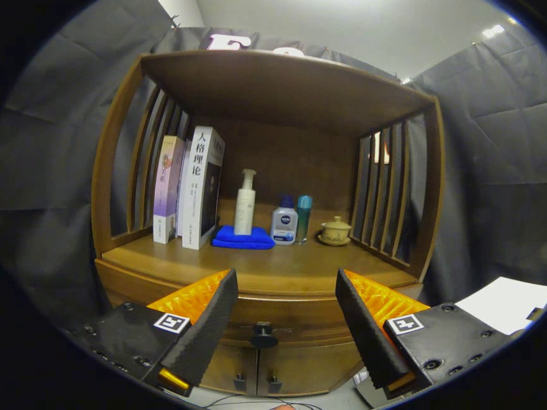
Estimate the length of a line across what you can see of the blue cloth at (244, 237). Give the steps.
Real span: about 12.1 cm
Edges: (215, 235), (272, 239)
Span in the image = sqrt((272 - 215)^2 + (239 - 235)^2) = 57 px
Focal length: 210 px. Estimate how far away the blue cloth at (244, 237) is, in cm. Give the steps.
Depth = focal length * real span / span in the image = 210 * 12.1 / 57 = 44.6 cm
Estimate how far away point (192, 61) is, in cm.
25.6
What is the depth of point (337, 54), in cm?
132.7
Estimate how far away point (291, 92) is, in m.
0.386
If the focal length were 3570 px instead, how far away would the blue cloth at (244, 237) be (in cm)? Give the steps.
Depth = focal length * real span / span in the image = 3570 * 12.1 / 57 = 757.8 cm
